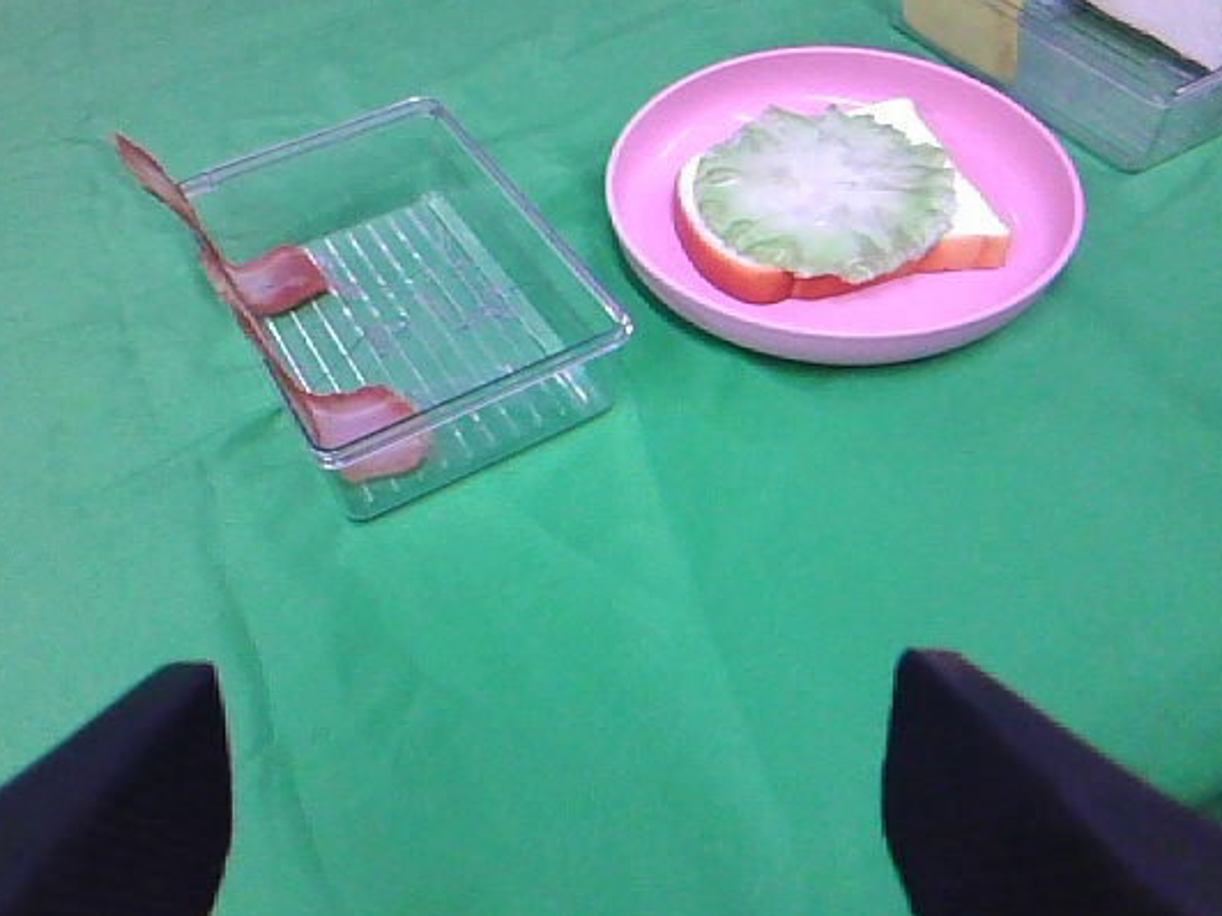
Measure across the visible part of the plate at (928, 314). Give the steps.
Physical span ≈ 20.8 cm
Opposite edges: (608, 205), (1082, 205)
Span in the image = 1082 - 608 = 474 px
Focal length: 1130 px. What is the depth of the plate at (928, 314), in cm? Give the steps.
Distance = focal length · physical span / span in the image = 1130 · 20.8 / 474 = 49.6 cm
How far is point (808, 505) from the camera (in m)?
0.440
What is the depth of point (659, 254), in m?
0.526
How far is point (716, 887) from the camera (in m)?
0.350
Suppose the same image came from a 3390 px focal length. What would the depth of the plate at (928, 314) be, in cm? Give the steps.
Distance = focal length · physical span / span in the image = 3390 · 20.8 / 474 = 148.8 cm
